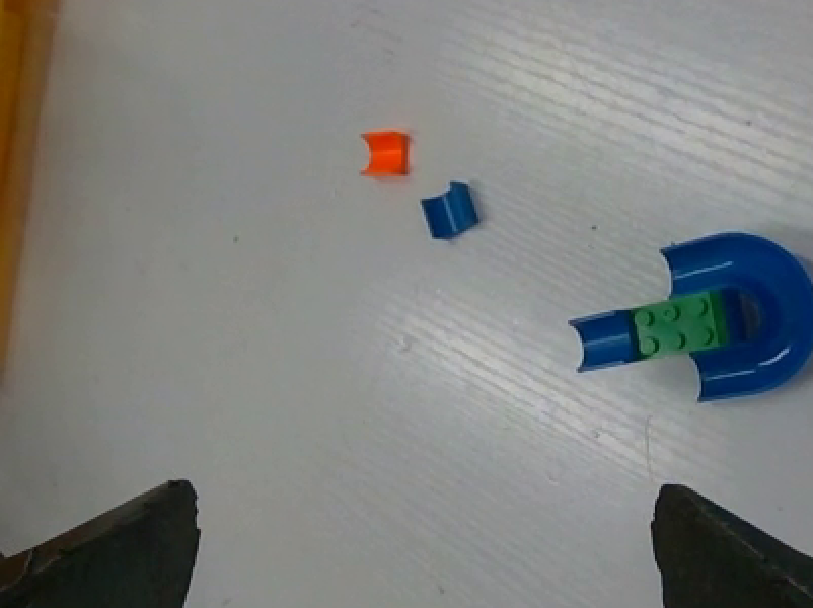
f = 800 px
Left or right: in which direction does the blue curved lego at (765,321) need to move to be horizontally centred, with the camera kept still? left
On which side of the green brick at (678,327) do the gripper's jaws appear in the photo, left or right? left
